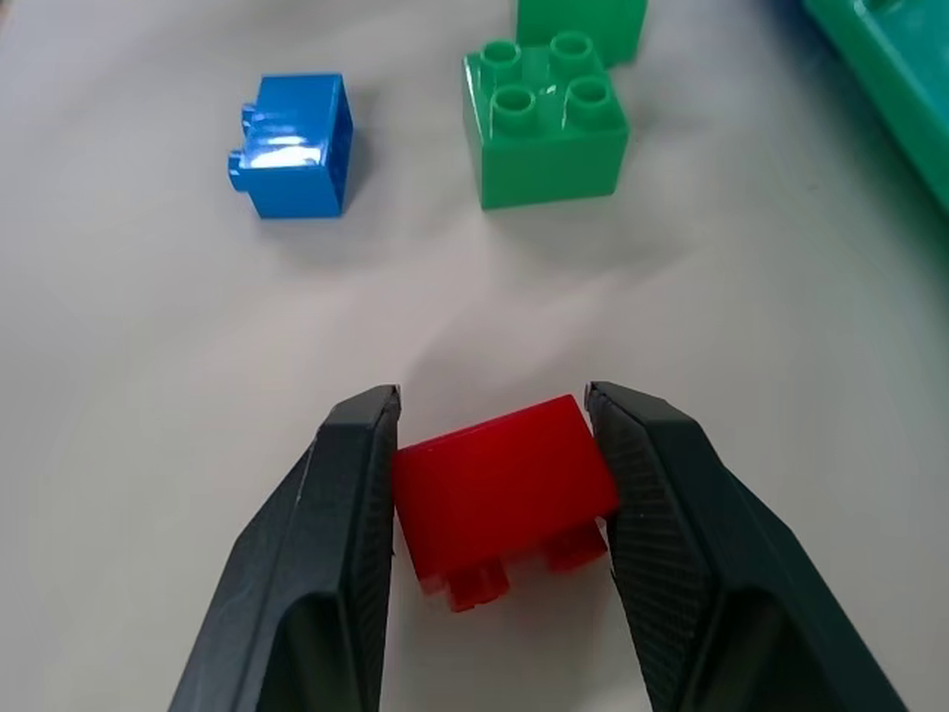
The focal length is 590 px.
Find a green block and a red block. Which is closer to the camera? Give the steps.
Green block: at (544, 122), depth ≈ 12.3 cm
Red block: at (519, 482), depth ≈ 8.5 cm
Comparison: 8.5 < 12.3
Answer: red block
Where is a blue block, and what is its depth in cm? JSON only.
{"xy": [291, 166], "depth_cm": 12.3}
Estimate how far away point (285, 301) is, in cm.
12.6
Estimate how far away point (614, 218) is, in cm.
13.5
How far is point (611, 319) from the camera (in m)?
0.123
